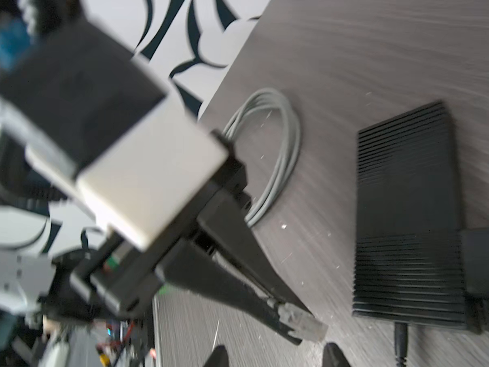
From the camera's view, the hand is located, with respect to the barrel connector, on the left.
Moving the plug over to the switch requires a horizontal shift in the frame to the right.
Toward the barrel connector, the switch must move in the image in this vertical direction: down.
